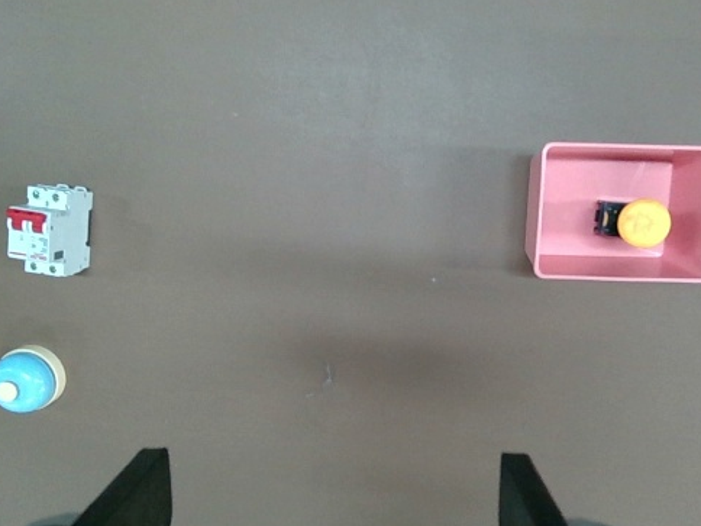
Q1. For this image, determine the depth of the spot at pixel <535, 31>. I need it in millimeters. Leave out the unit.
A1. 483

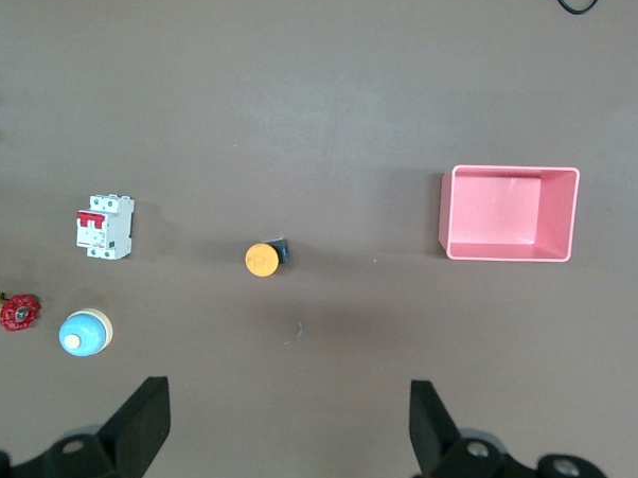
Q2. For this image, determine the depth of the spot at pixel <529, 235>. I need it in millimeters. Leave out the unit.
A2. 541

